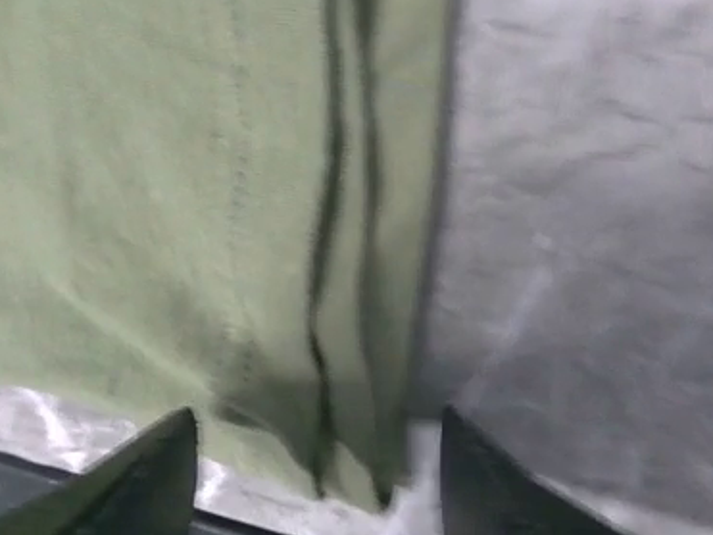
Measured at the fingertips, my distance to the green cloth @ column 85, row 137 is 7.0 cm.
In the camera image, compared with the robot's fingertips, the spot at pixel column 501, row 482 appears lower.
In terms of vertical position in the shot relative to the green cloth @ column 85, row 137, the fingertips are further down.
